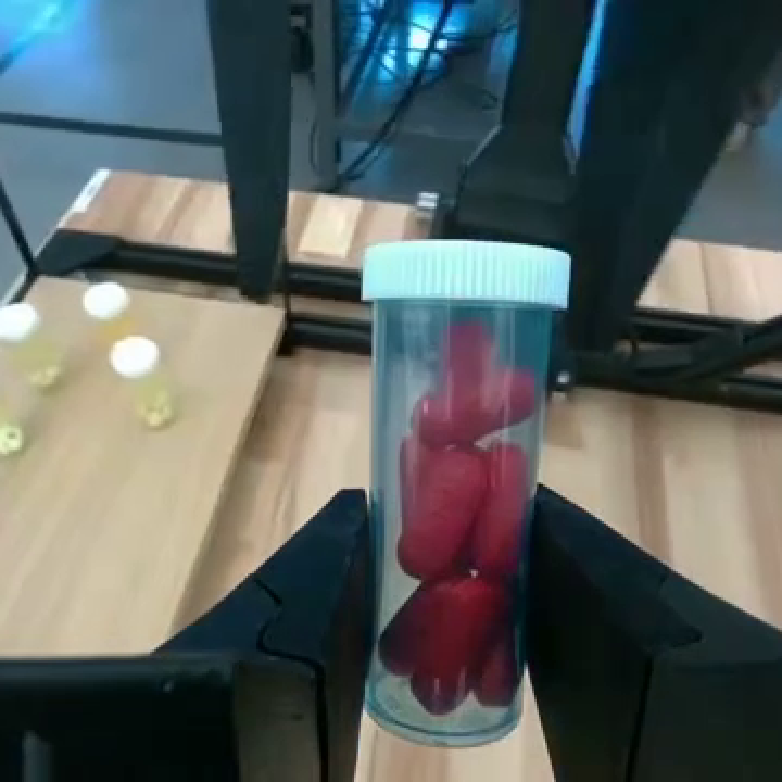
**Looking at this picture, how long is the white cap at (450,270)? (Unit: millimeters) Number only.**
26

